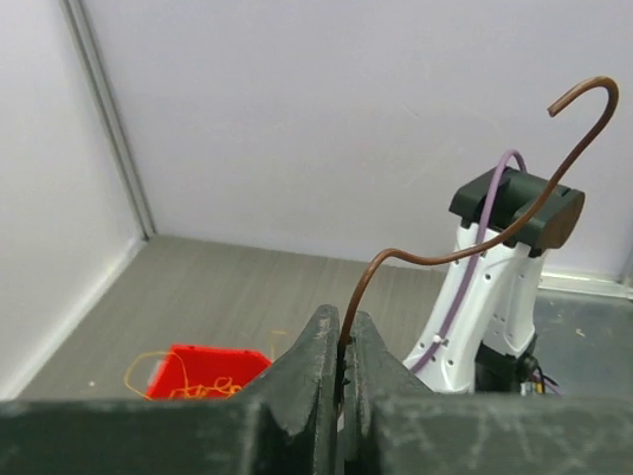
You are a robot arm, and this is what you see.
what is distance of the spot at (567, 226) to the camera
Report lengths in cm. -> 50
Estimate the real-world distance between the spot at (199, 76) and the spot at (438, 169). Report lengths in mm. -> 461
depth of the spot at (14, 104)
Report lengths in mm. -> 830
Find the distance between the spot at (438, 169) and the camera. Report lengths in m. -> 0.92
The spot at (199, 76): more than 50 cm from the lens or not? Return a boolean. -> True
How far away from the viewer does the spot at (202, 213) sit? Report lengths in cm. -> 113
